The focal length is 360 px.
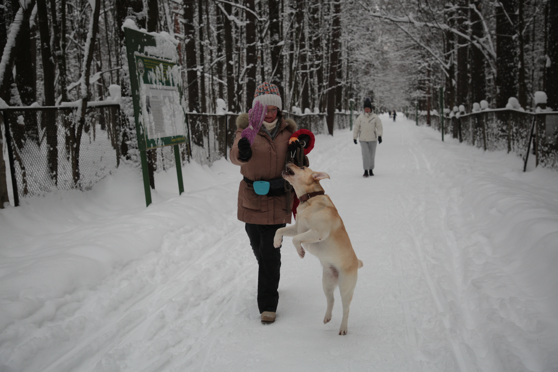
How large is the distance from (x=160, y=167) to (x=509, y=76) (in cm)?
1232

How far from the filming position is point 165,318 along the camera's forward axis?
11.8ft

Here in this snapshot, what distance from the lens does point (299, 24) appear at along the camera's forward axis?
19812mm

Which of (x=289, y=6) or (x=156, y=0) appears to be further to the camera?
(x=289, y=6)

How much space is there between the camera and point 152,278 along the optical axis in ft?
14.6

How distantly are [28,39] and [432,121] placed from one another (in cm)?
3395

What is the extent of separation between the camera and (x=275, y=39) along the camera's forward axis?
1596 cm

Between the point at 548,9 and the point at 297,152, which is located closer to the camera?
the point at 297,152

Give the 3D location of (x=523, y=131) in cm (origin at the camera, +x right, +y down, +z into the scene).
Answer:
(664, -150, 983)

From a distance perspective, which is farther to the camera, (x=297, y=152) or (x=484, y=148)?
(x=484, y=148)

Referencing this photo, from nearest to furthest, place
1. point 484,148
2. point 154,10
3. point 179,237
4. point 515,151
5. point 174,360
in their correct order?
point 174,360, point 179,237, point 154,10, point 515,151, point 484,148

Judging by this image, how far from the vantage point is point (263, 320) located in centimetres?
357

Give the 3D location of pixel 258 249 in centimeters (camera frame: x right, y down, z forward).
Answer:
(-22, 66, 375)

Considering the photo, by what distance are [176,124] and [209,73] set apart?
250 cm

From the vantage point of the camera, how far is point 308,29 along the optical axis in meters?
23.9

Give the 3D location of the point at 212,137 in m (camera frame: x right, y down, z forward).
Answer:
(-2.12, -1.53, 11.50)

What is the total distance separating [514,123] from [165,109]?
9.73 meters

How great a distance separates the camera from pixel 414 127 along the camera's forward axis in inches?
1640

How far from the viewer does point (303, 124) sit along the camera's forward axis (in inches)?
862

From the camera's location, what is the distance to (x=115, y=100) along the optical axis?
24.4 feet

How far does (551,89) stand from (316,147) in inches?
421

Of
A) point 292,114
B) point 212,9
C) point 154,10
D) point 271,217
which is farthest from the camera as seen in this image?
point 212,9

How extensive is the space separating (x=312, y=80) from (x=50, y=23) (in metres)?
22.8
